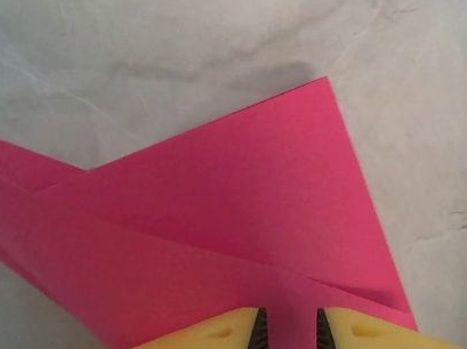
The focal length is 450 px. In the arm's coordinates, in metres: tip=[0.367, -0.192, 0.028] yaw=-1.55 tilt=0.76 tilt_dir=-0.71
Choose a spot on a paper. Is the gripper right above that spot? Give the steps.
Paper: pixel (244, 210)
Where the gripper would land: (276, 323)
Gap right in the image ≈ -0.008 m
Gap up in the image ≈ 0.025 m
Image right, in the arm's axes = (cos(yaw), sin(yaw)) = (cos(-1.55), sin(-1.55)) = (0.021, -1.000)
Image up, in the arm's axes = (-sin(yaw), cos(yaw)) = (1.000, 0.021)
Move = gap right × image right + gap up × image up = -0.008 × (0.021, -1.000) + 0.025 × (1.000, 0.021) = (0.025, 0.009) m
Target = tip + move = (0.367, -0.192) + (0.025, 0.009) = (0.392, -0.183) m
Distance to move = √(0.025² + 0.009²) = 0.027 m
Lined up (within 0.02 m)? 0.027 ≥ 0.02, so no
